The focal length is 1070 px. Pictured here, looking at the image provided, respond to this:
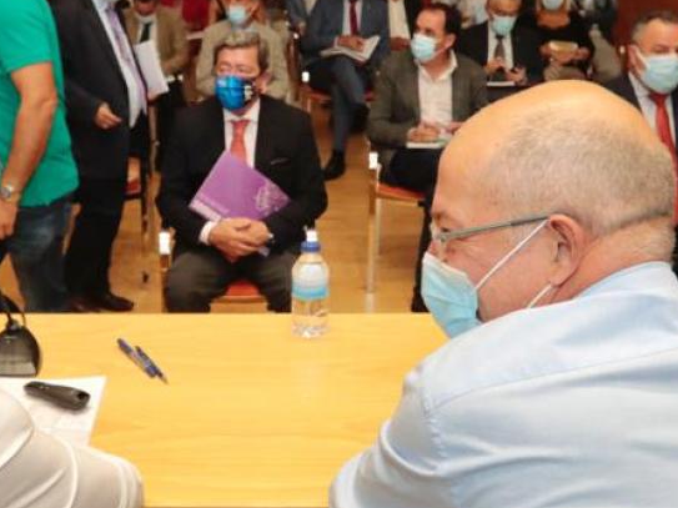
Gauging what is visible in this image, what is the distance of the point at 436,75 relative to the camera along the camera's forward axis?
497cm

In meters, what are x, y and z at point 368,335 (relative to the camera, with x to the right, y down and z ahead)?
(0.06, 0.16, 2.14)

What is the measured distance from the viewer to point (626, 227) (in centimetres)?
127

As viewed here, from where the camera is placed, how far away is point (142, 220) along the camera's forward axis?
16.4ft

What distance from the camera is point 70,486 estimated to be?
1.27m

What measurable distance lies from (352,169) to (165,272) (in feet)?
12.5

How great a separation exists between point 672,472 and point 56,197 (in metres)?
2.58

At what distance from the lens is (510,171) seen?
1.29 metres

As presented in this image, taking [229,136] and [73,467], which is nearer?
[73,467]

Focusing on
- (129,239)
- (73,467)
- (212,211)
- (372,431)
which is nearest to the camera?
(73,467)

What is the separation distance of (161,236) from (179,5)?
480cm

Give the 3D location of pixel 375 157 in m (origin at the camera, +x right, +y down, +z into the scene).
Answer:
(0.15, -0.42, 4.70)

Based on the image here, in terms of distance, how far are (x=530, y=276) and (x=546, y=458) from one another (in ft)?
1.07

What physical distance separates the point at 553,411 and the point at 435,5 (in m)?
4.26

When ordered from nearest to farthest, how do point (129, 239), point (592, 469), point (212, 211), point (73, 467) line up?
point (592, 469) < point (73, 467) < point (212, 211) < point (129, 239)

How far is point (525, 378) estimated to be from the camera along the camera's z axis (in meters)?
1.05

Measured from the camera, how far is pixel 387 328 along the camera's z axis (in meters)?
2.17

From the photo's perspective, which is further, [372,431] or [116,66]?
[116,66]

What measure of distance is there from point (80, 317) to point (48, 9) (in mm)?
1145

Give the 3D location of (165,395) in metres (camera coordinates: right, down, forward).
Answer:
(-0.30, 0.25, 1.85)

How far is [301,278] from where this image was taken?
2116mm

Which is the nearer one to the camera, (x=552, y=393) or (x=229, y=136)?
(x=552, y=393)

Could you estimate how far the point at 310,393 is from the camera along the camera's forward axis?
1.86 m
